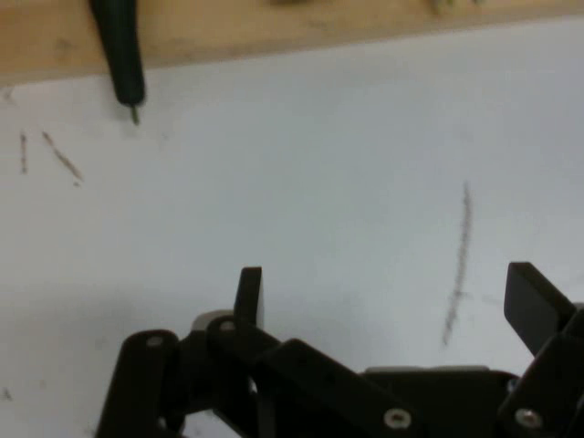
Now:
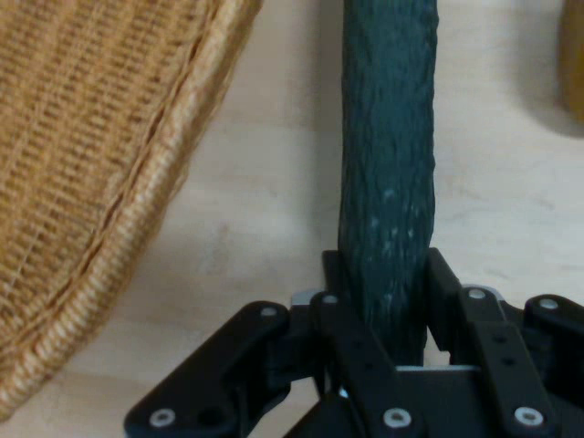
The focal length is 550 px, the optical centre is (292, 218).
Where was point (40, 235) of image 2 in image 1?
out of view
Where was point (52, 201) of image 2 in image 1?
out of view
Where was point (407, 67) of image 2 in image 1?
out of view
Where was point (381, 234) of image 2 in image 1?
out of view
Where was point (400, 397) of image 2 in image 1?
on the gripper
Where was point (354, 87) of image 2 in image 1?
out of view
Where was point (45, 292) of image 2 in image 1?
out of view
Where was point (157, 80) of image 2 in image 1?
out of view
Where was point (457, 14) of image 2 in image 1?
out of view
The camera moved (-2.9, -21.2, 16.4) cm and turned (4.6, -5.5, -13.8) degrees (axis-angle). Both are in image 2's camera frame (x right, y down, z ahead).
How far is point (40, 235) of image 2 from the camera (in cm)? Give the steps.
In image 1: out of view, so can't triangulate
Depth by eye ≈ 24.9 cm
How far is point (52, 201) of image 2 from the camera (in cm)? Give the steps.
In image 1: out of view, so can't triangulate
Depth by eye ≈ 25.1 cm
